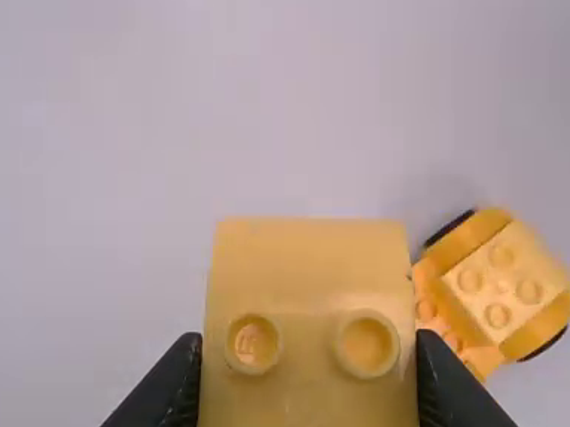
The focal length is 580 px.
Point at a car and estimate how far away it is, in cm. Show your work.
Location: (502, 284)
Opposite edges: (437, 232), (542, 350)
Size in pixels = sqrt((542 - 437)^2 + (350 - 232)^2) = 158 px
Actual size ≈ 5.9 cm
Depth = focal length * actual size / size in pixels = 580 * 5.9 / 158 = 21.7 cm
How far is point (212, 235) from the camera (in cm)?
26.2
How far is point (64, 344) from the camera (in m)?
0.244
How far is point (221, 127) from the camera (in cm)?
27.9
